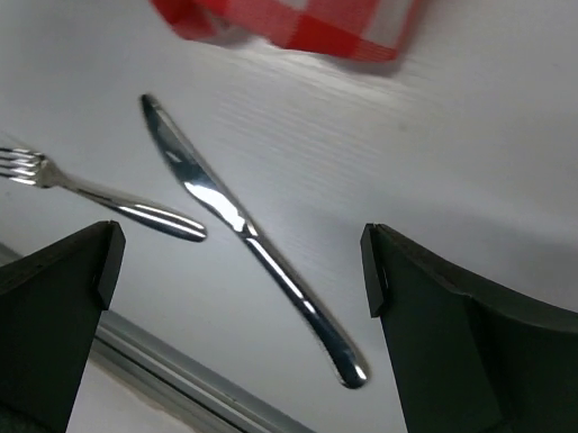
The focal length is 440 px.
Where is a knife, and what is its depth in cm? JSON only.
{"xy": [183, 160], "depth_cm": 28.4}
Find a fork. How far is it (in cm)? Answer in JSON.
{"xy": [24, 165], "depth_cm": 34.7}
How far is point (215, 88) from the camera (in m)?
0.27
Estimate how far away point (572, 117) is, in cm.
19.7
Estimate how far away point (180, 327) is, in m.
0.31
